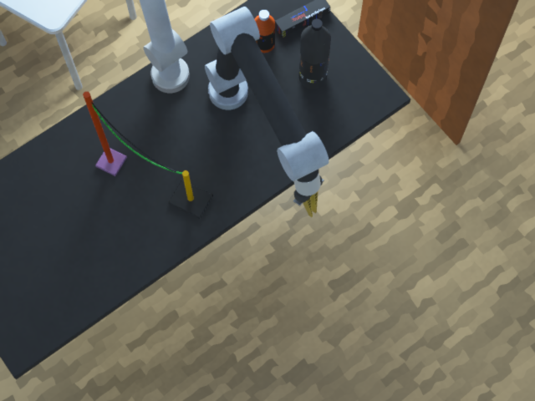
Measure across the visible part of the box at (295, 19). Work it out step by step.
True size ≈ 18.5 cm
Edges: (277, 29), (328, 3)
Apparent size = √((328 − 277)² + (29 − 3)²) = 57 px
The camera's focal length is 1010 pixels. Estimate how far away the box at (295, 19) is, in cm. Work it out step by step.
Depth = focal length × true size ÷ apparent size = 1010 × 18.5 ÷ 57 = 327.8 cm
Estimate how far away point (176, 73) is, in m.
3.065
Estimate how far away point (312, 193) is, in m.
2.647
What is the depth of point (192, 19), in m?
4.123
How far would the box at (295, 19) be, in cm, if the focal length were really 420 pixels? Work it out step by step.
Depth = focal length × true size ÷ apparent size = 420 × 18.5 ÷ 57 = 136.3 cm
